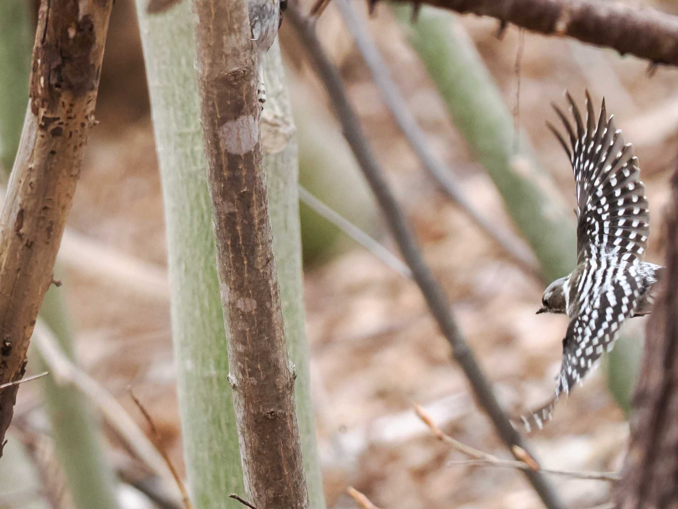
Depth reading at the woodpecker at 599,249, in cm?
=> 53.2 centimeters
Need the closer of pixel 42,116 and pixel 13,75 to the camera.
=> pixel 42,116
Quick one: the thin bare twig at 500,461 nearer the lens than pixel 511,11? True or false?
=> true
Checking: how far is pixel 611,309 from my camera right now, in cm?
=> 48.9 centimeters
